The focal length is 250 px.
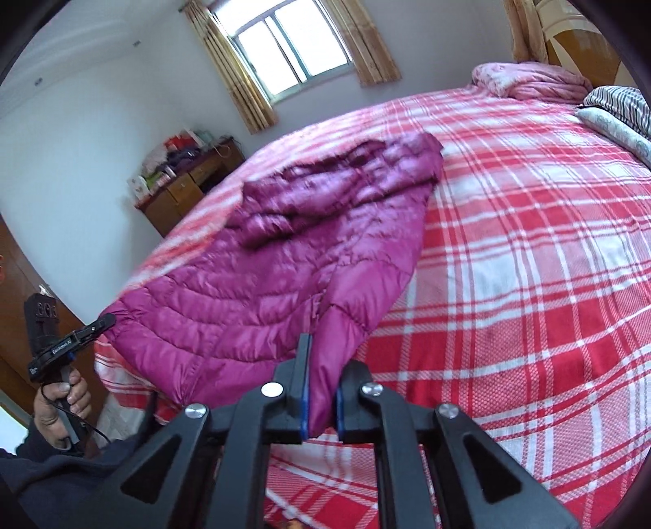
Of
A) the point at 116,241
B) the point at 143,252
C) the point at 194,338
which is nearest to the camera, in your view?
the point at 194,338

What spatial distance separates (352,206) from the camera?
1.095ft

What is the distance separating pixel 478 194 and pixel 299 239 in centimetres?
25.4

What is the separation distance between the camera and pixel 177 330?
0.27 meters

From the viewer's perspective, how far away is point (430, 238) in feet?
0.83

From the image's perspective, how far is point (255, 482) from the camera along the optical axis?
0.04 metres

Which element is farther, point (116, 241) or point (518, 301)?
point (116, 241)

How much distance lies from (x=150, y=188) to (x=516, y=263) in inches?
101.24

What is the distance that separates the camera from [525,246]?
18.3cm

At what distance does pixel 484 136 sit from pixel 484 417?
1.738ft

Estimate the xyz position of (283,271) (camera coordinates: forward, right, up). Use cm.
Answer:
(30.4, -4.2, 0.9)

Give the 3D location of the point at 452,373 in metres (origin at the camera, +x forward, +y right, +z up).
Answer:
(0.167, 0.107, -0.075)

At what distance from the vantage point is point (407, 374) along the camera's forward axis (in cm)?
18.8

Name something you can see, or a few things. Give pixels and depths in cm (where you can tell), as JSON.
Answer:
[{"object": "striped pillow", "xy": [617, 101]}, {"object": "wooden dresser", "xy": [191, 182], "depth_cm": 198.5}, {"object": "bedspread", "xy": [529, 265], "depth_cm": 17.1}]

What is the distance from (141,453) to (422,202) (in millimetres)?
329

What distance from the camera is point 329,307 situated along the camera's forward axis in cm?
12.8

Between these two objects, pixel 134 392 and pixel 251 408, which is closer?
pixel 251 408

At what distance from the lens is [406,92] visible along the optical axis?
1646 millimetres
